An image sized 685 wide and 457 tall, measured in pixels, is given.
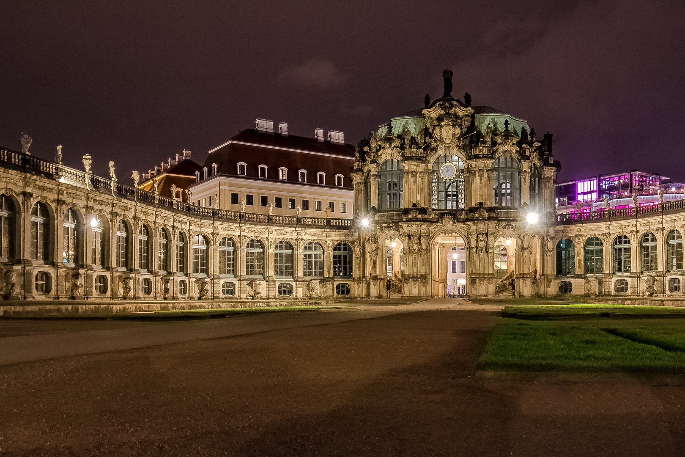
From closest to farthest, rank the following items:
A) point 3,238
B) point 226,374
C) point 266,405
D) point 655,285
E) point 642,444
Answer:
point 642,444, point 266,405, point 226,374, point 3,238, point 655,285

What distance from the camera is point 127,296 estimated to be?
165 feet

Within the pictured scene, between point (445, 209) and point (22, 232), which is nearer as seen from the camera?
point (22, 232)

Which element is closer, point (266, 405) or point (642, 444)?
point (642, 444)

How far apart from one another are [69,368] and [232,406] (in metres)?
5.00

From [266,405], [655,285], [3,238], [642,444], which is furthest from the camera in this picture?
[655,285]

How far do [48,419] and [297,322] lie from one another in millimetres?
17396

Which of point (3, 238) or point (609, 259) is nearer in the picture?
point (3, 238)

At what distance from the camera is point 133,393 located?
10984 mm

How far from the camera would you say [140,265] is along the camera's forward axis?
55156 mm

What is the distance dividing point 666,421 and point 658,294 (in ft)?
193

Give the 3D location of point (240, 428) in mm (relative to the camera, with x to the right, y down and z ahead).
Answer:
(-1387, 2725, 8945)

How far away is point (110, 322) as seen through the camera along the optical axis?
87.9ft

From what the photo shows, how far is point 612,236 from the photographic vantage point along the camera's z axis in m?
68.2

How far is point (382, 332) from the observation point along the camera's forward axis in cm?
2131

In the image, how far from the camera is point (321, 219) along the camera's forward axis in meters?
75.9

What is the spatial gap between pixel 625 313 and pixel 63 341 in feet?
78.3

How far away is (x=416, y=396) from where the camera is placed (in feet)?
35.3

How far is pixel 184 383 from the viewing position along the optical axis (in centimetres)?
1184

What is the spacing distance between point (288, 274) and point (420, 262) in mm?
15266

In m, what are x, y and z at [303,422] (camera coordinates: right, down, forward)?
(-0.54, 2.72, 9.22)

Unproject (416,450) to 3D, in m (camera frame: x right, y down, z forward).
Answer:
(0.90, 2.72, 8.03)

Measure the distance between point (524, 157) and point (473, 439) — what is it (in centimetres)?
6656
